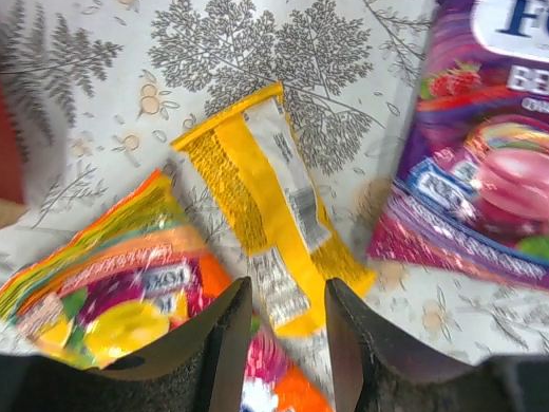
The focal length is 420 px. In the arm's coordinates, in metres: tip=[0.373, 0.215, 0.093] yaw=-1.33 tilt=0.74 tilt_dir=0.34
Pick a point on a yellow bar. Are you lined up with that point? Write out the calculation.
Yellow bar: pixel (265, 214)
Where the gripper would land if lowered straight down: (301, 254)
Gap right in the picture ≈ -0.019 m
Gap up in the picture ≈ 0.020 m
Picture right, in the arm's axes = (cos(yaw), sin(yaw)) = (cos(-1.33), sin(-1.33)) = (0.238, -0.971)
Picture up, in the arm's axes = (-sin(yaw), cos(yaw)) = (0.971, 0.238)
Move = gap right × picture right + gap up × picture up = -0.019 × (0.238, -0.971) + 0.020 × (0.971, 0.238) = (0.015, 0.023) m
New position = tip + move = (0.373, 0.215) + (0.015, 0.023) = (0.388, 0.238) m
Length of the move = √(0.015² + 0.023²) = 0.027 m
Lined up (within 0.02 m)? 0.027 ≥ 0.02, so no
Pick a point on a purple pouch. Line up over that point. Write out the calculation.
Purple pouch: pixel (518, 156)
Where the gripper would land if lowered straight down: (301, 254)
Gap right in the picture ≈ 0.103 m
Gap up in the picture ≈ 0.048 m
Picture right, in the arm's axes = (cos(yaw), sin(yaw)) = (cos(-1.33), sin(-1.33)) = (0.238, -0.971)
Picture up, in the arm's axes = (-sin(yaw), cos(yaw)) = (0.971, 0.238)
Move = gap right × picture right + gap up × picture up = 0.103 × (0.238, -0.971) + 0.048 × (0.971, 0.238) = (0.071, -0.089) m
New position = tip + move = (0.373, 0.215) + (0.071, -0.089) = (0.444, 0.126) m
Length of the move = √(0.071² + (-0.089)²) = 0.114 m
Lined up before moving (within 0.02 m)? 0.114 ≥ 0.02, so no
